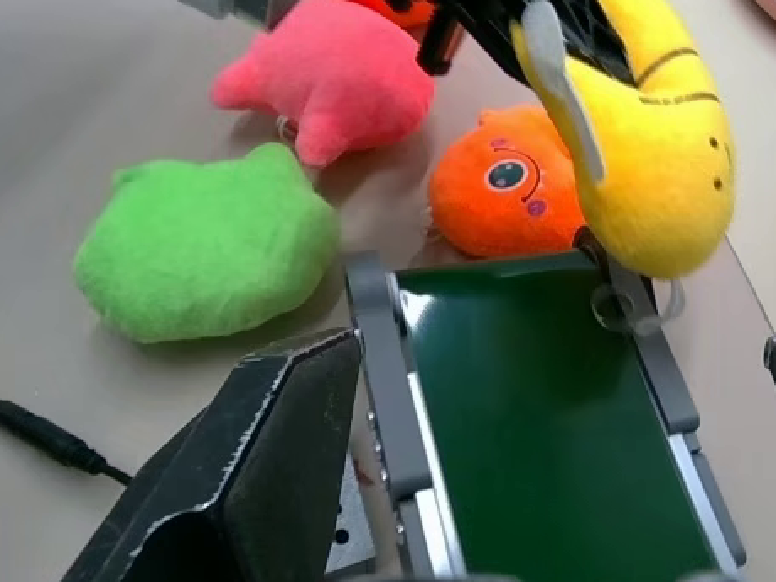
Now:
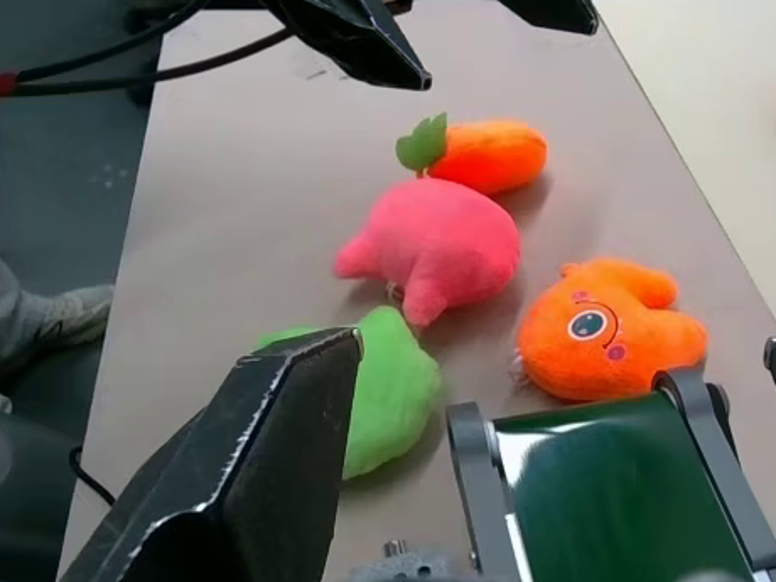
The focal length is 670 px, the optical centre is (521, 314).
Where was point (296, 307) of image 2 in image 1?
[167, 142]
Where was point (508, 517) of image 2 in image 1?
[410, 376]
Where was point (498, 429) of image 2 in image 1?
[401, 283]
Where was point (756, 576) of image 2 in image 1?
[672, 439]
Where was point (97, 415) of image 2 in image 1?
out of view
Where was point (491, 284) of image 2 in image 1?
[400, 125]
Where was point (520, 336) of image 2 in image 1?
[430, 185]
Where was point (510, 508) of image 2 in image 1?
[411, 367]
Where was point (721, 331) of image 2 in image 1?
hidden
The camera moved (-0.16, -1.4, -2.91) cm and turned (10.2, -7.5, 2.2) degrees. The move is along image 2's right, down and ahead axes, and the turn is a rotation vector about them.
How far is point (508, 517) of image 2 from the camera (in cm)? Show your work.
Same point in image 1: (410, 376)
Lens distortion: small
With the camera's turn undone = (410, 376) rotated by (-10.2, 7.5, -2.2) degrees = (502, 501)
Shift in y = 501 − 517 = -16 px
Pixels from centre = 501 − 314 = 187 px
Depth = (focal length × move down − pixels from centre × move ahead) ÷ shift = (670 × (-1.4) − 187 × (-2.91)) ÷ (-16) = (-938 − (-544.17)) ÷ (-16) = -393.83 ÷ (-16) = 24.6 cm
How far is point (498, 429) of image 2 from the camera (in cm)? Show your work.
Same point in image 1: (401, 283)
Lens distortion: small
With the camera's turn undone = (401, 283) rotated by (-10.2, 7.5, -2.2) degrees = (491, 405)
Shift in y = 405 − 429 = -24 px
Pixels from centre = 405 − 314 = 91 px
Depth = (focal length × move down − pixels from centre × move ahead) ÷ shift = (670 × (-1.4) − 91 × (-2.91)) ÷ (-24) = (-938 − (-264.81)) ÷ (-24) = -673.19 ÷ (-24) = 28.0 cm
